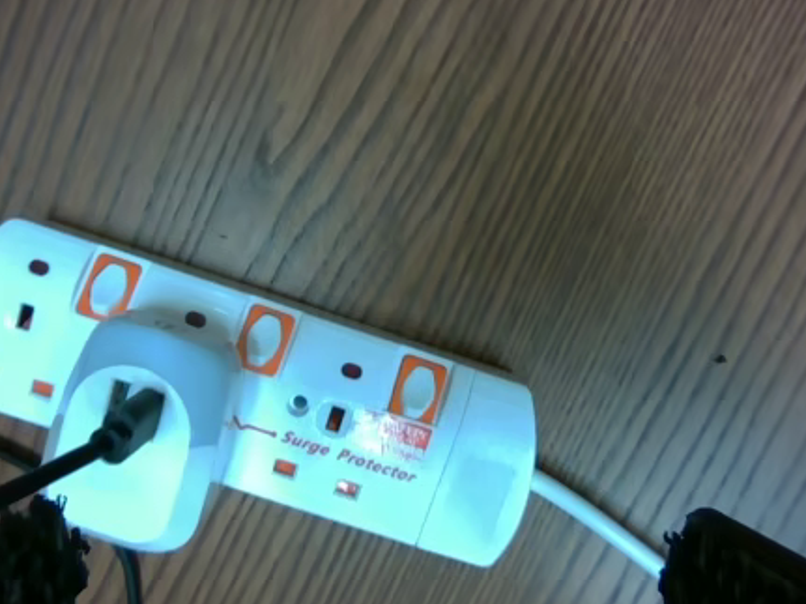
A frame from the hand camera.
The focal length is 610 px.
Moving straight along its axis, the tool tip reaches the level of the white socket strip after 4 inches.
